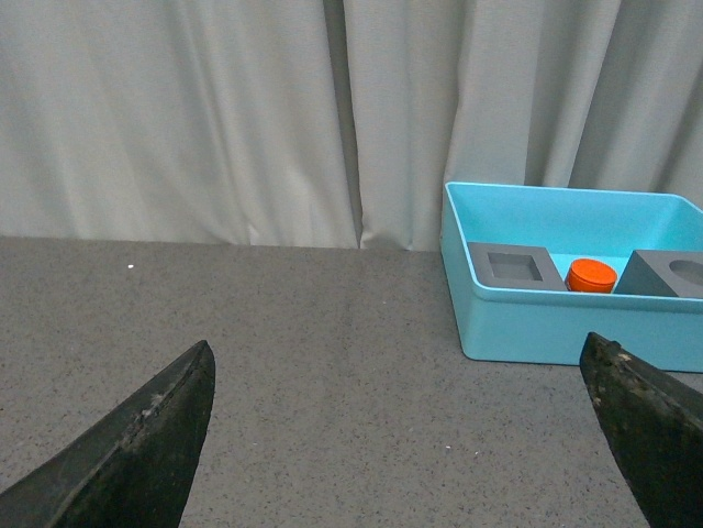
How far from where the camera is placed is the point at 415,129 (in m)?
0.56

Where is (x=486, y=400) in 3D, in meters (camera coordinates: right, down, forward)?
(0.131, 0.126, 0.423)

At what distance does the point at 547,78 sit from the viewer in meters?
0.53

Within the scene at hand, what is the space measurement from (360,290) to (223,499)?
29.7 centimetres

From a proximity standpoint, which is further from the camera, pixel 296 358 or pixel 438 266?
pixel 438 266

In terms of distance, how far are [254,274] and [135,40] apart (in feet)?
1.02

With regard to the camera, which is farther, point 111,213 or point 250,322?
point 111,213

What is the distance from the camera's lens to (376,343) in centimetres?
48.6

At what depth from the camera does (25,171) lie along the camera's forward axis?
1.974ft

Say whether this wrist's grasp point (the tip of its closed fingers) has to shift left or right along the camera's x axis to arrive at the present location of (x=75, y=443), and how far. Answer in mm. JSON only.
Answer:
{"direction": "left", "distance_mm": 53}

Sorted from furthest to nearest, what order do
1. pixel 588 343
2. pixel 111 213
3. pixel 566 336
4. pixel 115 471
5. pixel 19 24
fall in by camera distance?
pixel 111 213, pixel 19 24, pixel 566 336, pixel 588 343, pixel 115 471

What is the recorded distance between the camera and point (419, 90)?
0.53 metres

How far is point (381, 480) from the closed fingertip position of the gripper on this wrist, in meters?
0.29

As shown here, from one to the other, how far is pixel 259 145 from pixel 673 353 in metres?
0.53

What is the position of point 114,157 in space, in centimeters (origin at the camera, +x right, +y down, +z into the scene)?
(-31.7, -15.2, 58.6)

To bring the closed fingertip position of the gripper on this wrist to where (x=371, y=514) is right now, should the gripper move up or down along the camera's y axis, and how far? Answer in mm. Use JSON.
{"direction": "down", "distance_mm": 167}

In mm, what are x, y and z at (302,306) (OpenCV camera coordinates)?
(-59, 43, 539)

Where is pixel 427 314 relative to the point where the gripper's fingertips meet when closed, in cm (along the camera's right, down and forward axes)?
(8.3, 3.4, 43.0)

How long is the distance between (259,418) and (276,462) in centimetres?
4.8

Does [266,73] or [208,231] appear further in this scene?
[208,231]

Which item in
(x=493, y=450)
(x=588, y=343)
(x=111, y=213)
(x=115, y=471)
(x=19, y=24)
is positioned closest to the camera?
(x=115, y=471)

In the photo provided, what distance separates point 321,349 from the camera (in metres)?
0.48

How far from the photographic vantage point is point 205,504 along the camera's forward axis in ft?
1.10

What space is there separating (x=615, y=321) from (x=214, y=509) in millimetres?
390

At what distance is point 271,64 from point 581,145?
1.372 ft

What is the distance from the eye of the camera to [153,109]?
1.785ft

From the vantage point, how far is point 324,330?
50.3cm
